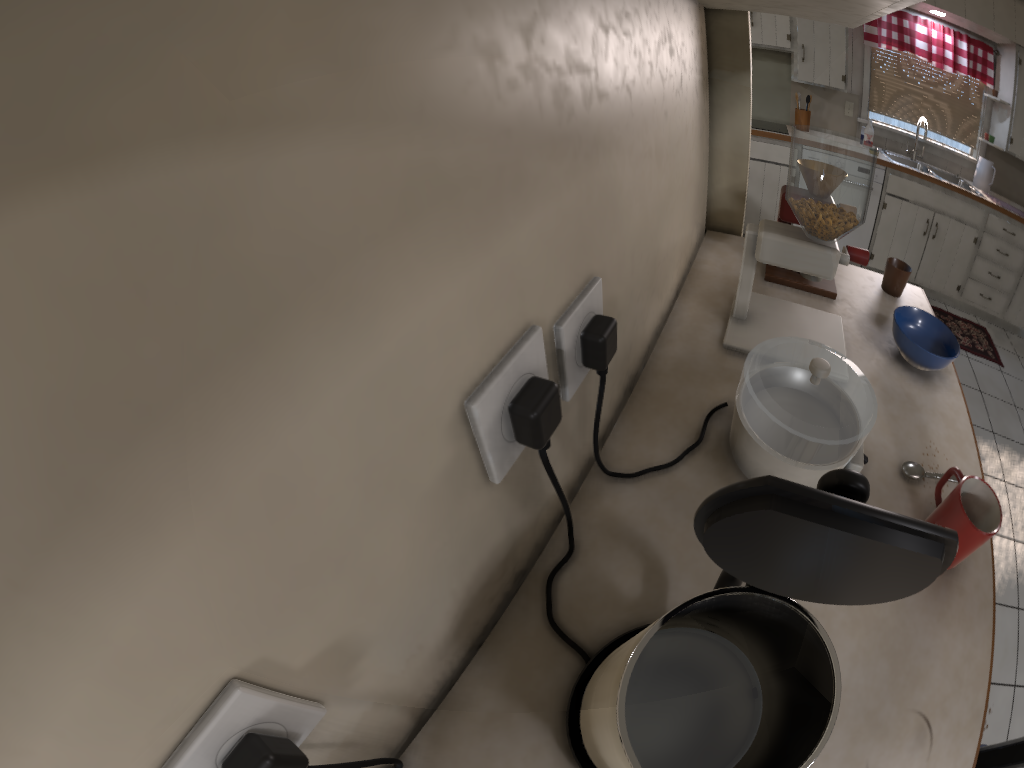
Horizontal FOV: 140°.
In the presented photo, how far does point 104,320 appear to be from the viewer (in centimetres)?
7.6

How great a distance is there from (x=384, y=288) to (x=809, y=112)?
3392 mm

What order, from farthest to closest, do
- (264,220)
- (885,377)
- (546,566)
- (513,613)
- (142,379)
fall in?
(885,377) > (546,566) > (513,613) > (264,220) > (142,379)

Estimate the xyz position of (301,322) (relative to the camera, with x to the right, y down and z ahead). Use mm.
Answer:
(-77, -23, 139)

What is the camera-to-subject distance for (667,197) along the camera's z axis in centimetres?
54.4

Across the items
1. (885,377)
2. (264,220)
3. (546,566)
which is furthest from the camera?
(885,377)

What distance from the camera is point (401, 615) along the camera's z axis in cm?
24.3

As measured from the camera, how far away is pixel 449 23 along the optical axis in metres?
0.143

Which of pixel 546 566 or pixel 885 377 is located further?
pixel 885 377

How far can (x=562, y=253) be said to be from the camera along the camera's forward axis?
0.302m

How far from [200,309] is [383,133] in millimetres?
97

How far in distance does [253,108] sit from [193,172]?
1.13 inches

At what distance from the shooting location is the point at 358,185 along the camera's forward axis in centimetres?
14.1

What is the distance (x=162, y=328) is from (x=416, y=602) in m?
0.235

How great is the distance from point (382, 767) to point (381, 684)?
160 mm

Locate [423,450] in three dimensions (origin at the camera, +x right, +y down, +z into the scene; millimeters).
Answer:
(-48, 36, 223)

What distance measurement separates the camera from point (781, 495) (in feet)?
0.367

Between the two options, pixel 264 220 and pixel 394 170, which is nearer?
pixel 264 220

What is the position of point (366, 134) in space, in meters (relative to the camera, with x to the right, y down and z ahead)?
(-0.056, -0.096, 0.135)

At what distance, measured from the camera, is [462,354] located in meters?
0.231

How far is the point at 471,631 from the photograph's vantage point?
0.352 m

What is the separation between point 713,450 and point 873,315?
0.542 metres

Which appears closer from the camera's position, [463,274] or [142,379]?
[142,379]
